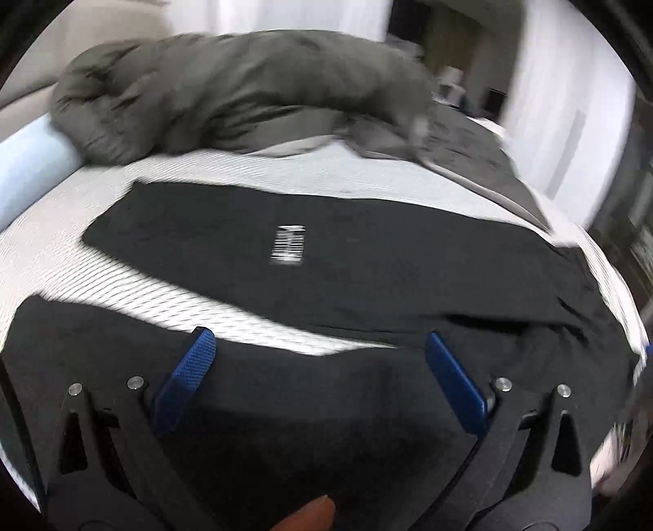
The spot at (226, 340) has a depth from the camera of 0.166m.
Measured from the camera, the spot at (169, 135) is 0.416m away.
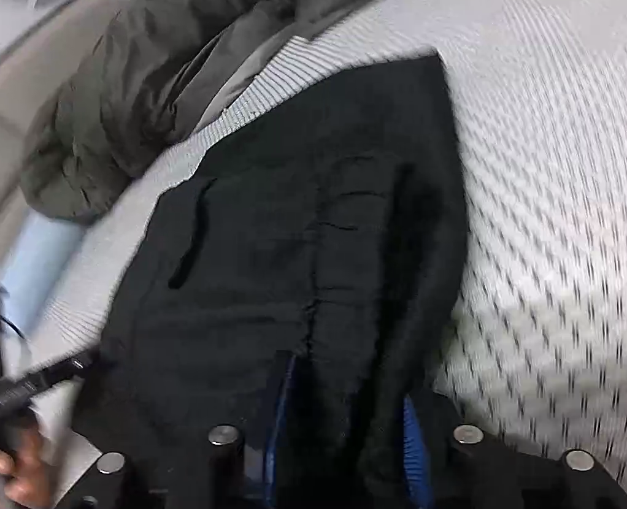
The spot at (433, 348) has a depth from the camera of 0.134m.
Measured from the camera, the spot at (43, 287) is 0.768m away.
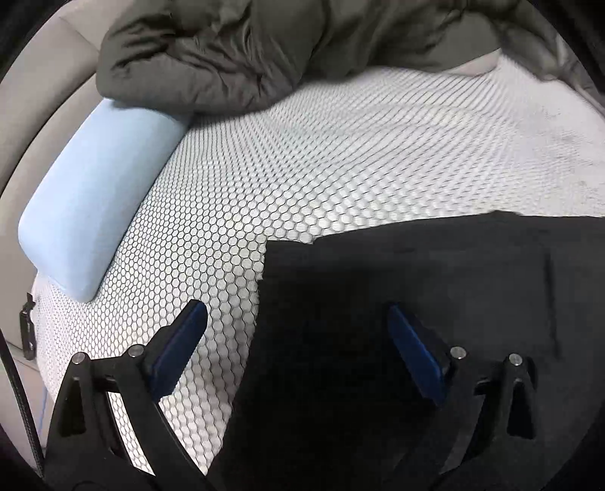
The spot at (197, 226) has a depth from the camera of 0.225m.
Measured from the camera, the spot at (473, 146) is 0.176m away.
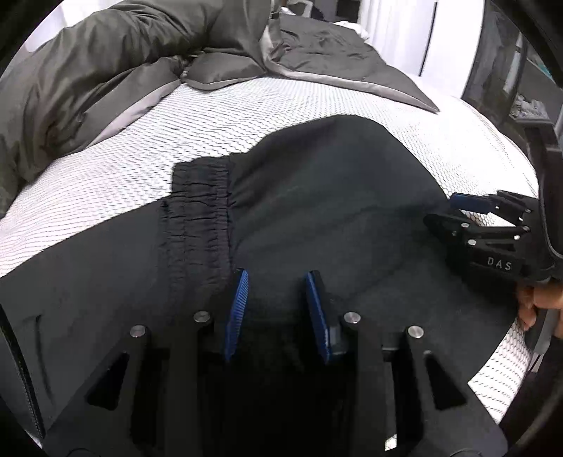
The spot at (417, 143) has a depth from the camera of 0.316m.
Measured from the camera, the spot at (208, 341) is 0.070m away.
